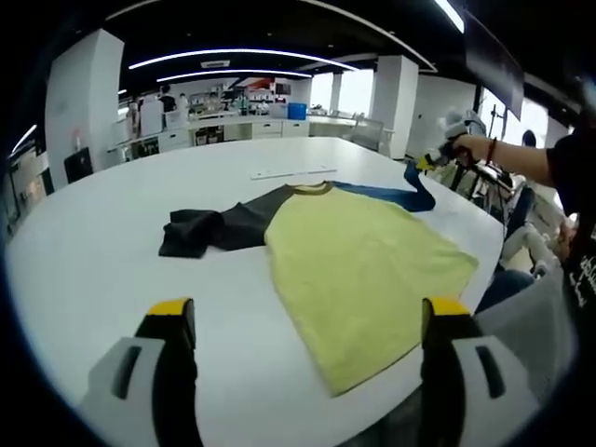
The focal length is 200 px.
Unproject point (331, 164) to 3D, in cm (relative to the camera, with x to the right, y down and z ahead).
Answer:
(9.2, -20.3, 71.3)

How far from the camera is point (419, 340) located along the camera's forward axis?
0.584 ft

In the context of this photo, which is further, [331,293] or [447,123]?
[447,123]

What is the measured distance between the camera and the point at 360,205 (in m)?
0.449

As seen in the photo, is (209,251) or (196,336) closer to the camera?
(196,336)

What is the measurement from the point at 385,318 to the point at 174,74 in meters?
7.035

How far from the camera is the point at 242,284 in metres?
0.243

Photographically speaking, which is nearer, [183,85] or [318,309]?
[318,309]

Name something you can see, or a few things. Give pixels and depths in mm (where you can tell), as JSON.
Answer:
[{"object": "wide round white tabletop", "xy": [84, 242]}, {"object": "blue sleeve", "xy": [400, 194], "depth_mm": 542}, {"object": "crumpled black sleeve", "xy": [191, 233], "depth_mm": 271}]

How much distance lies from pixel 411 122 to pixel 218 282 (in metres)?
5.196

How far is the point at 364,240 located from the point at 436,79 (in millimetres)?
5668

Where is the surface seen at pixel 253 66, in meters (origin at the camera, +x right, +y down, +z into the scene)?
(-1.781, -5.137, 5.011)

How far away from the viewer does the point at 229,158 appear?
708 millimetres

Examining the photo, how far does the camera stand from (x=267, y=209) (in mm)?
396

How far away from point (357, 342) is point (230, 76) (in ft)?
23.617

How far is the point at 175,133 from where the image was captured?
1.717 metres

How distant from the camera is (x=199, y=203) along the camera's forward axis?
407mm

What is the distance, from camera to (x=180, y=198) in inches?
16.46
